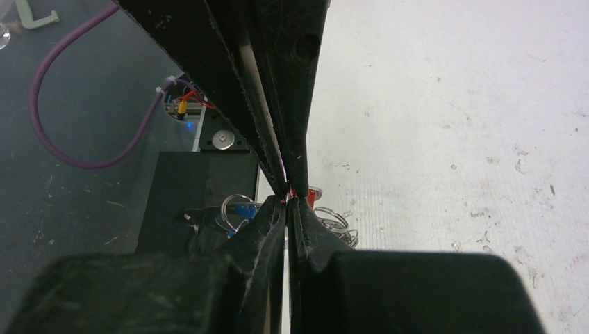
depth from camera for point [471, 170]
Give it in centimetres. Use a full sentence.
The camera depth at point [471, 170] is 36.4 cm.
Looking at this photo, what's the depth of point [343, 75]? Give it in centimetres. Use a full sentence.
The camera depth at point [343, 75] is 44.1 cm.
Find out if point [217, 37] is farther than 3.9 cm from the camera
yes
how far away is point [347, 74] from the camera in this shot
Give it in centimetres. Use a full sentence.
In camera coordinates, point [347, 74] has a depth of 44.1 cm.
